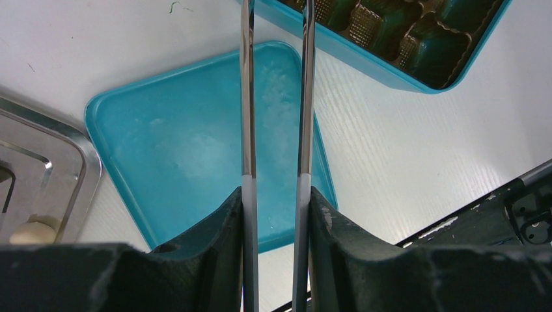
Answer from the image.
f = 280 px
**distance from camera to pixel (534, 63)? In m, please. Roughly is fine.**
0.26m

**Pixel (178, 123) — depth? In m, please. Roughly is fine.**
0.24m

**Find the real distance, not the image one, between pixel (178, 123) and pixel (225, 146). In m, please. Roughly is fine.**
0.05m

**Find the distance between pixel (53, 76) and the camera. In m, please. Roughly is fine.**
0.23m

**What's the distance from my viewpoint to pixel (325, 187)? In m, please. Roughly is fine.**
0.28m

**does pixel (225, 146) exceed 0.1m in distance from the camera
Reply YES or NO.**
YES

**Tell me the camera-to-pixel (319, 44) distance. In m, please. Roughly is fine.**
0.22m

